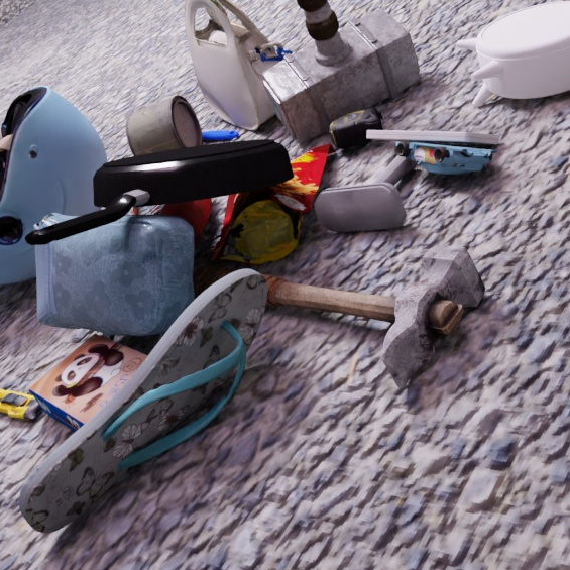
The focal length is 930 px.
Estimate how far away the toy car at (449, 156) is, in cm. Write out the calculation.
Edges: (406, 155), (491, 161)
Real size parallel to the image plane ~ 8.3 cm
Apparent size = sqrt((491 - 406)**2 + (161 - 155)**2) = 85 px
Distance from the camera = focal length * real size / apparent size = 930 * 8.3 / 85 = 90.8 cm
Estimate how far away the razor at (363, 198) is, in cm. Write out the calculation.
Edges: (314, 212), (413, 166)
Real size parallel to the image plane ~ 10.8 cm
Apparent size = sqrt((413 - 314)**2 + (212 - 166)**2) = 109 px
Distance from the camera = focal length * real size / apparent size = 930 * 10.8 / 109 = 92.1 cm
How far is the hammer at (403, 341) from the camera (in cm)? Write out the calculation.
Edges: (196, 293), (479, 273)
Real size parallel to the image plane ~ 24.9 cm
Apparent size = sqrt((479 - 196)**2 + (293 - 273)**2) = 284 px
Distance from the camera = focal length * real size / apparent size = 930 * 24.9 / 284 = 81.5 cm
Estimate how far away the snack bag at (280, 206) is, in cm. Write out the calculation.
Edges: (213, 256), (330, 145)
Real size parallel to the image plane ~ 17.7 cm
Apparent size = sqrt((330 - 213)**2 + (256 - 145)**2) = 161 px
Distance from the camera = focal length * real size / apparent size = 930 * 17.7 / 161 = 102.2 cm
